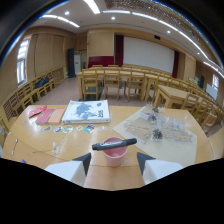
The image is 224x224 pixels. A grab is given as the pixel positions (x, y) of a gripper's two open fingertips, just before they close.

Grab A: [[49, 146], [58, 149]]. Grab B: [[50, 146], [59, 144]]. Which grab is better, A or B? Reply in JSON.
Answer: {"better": "B", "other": "slips"}

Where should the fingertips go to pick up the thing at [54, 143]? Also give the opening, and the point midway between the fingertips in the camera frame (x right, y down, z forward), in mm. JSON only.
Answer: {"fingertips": [[51, 144], [59, 147]], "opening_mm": 58, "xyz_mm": [-275, 159, 333]}

